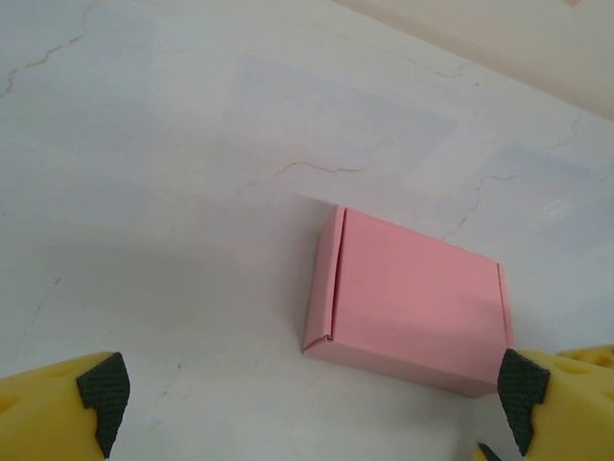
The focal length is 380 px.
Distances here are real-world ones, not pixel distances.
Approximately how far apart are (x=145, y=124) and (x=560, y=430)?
315mm

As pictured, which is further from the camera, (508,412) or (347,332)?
(347,332)

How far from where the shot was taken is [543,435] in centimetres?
7.8

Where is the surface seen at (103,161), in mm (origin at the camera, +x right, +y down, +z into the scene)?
(-149, -49, 272)

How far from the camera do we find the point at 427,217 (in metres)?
0.370

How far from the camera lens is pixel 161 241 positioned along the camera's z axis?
261mm

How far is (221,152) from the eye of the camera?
0.316m

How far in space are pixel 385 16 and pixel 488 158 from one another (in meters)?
0.246

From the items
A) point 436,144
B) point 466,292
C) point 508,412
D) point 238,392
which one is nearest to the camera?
point 508,412

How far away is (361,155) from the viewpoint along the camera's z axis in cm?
37.7

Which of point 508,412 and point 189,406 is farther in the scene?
point 189,406

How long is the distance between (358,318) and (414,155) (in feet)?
0.763

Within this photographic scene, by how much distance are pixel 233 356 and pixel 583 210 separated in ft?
1.589

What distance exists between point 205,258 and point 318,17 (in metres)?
0.357

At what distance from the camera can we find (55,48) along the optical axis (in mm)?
303

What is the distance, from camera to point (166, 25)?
36.2 cm

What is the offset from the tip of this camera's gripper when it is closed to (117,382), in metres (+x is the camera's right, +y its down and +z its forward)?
(-0.047, 0.002, -0.003)

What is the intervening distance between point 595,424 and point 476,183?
39.7 cm

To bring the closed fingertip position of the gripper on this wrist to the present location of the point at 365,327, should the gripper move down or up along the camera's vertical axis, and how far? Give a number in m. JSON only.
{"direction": "down", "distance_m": 0.027}

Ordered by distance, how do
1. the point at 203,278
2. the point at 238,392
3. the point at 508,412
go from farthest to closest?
the point at 203,278 > the point at 238,392 > the point at 508,412

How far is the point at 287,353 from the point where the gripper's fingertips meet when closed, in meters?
0.171

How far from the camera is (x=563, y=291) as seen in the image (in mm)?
394

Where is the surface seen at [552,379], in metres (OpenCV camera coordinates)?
(0.049, 0.030, 0.075)

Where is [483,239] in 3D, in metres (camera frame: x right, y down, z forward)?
(0.180, 0.010, 0.386)

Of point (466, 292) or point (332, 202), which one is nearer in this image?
point (466, 292)

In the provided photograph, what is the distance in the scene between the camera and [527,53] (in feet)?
1.873

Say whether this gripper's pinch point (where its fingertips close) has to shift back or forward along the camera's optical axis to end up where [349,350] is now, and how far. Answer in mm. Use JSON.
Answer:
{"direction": "forward", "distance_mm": 145}
